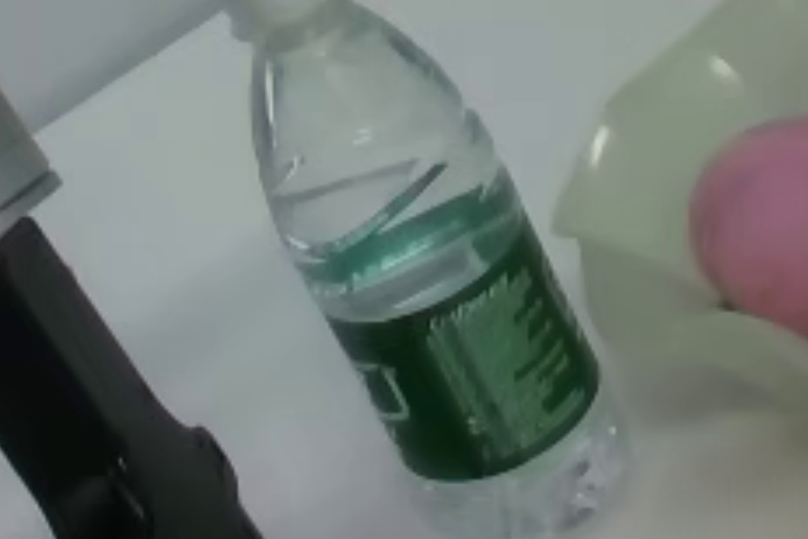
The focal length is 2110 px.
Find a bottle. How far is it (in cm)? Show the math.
Pixel: (397, 208)
Endpoints: (306, 278), (510, 177)
Size in the image = sqrt((510 - 306)**2 + (278 - 177)**2) = 228 px
True size ~ 5.7 cm
Distance = focal length * true size / size in the image = 2110 * 5.7 / 228 = 52.8 cm
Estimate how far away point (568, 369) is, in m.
0.541
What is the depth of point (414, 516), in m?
0.590
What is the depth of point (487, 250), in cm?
52.5
